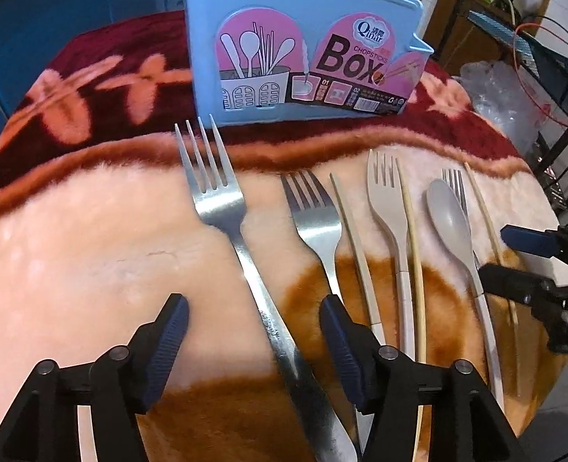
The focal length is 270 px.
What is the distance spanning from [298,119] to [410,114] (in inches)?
4.66

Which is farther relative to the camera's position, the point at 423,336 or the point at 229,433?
the point at 423,336

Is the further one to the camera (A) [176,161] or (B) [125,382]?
(A) [176,161]

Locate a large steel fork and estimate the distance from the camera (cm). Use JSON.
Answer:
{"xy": [233, 233], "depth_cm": 13.0}

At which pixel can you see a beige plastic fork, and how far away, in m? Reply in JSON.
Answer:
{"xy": [388, 211], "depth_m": 0.148}

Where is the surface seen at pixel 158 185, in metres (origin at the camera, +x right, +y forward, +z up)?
(-0.069, 0.138, 0.026)

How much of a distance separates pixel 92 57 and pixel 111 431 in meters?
0.354

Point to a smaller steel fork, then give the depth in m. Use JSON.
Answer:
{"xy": [313, 215], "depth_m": 0.139}

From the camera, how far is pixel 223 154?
14.5 centimetres

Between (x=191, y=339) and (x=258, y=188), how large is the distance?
8.5cm

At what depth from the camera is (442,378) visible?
2.65 inches

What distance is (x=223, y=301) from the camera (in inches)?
4.56

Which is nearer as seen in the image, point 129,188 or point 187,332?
point 187,332

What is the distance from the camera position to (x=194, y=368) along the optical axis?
100 mm

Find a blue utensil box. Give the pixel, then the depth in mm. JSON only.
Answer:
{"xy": [303, 58], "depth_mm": 140}

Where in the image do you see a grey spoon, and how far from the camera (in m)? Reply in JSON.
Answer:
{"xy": [449, 211], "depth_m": 0.154}

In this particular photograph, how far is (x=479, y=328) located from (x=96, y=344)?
8.23 inches

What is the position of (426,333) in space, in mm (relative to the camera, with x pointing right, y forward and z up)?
(76, 122, -53)

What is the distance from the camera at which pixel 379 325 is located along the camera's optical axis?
116 mm

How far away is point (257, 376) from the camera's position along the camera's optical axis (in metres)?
0.103

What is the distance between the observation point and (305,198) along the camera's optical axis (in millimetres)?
146

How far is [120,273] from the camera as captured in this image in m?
0.112
